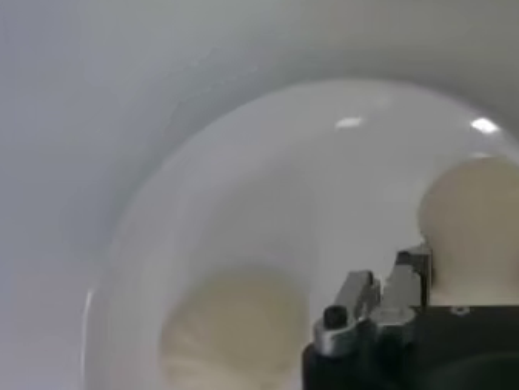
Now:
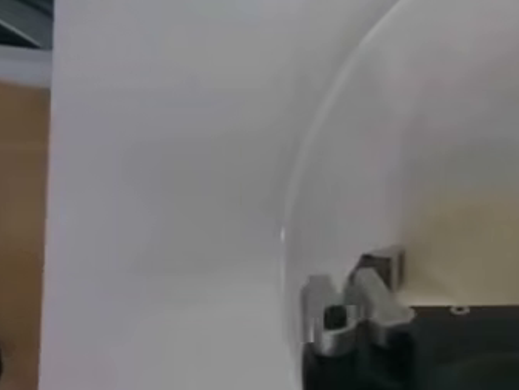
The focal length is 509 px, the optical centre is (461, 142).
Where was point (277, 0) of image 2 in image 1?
[98, 132]
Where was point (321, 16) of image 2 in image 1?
[132, 144]
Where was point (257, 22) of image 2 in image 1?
[81, 148]
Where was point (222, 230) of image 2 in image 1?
[42, 306]
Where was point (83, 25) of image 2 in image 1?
out of view
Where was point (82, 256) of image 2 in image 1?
out of view
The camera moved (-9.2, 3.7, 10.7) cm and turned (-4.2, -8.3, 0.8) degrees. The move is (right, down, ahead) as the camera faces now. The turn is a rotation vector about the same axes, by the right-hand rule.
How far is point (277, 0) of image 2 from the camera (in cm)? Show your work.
Match in image 1: (98, 132)
Lens distortion: small
Corrected for the turn = (98, 132) rotated by (4.2, 8.3, -0.8) degrees = (198, 101)
Shift in y = 101 - 0 = 101 px
Pixels from centre = 101 - 142 = -41 px
Depth = (focal length * move down - pixels from centre * move ahead) / shift = (509 * 3.7 - (-41) * 10.7) / 101 = (1883.3 - (-438.7)) / 101 = 2322 / 101 = 23.0 cm
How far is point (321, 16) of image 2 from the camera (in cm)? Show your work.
Match in image 1: (132, 144)
Lens distortion: small
Corrected for the turn = (132, 144) rotated by (4.2, 8.3, -0.8) degrees = (228, 112)
Shift in y = 112 - 16 = 96 px
Pixels from centre = 112 - 142 = -30 px
Depth = (focal length * move down - pixels from centre * move ahead) / shift = (509 * 3.7 - (-30) * 10.7) / 96 = (1883.3 - (-321)) / 96 = 2204.3 / 96 = 23.0 cm
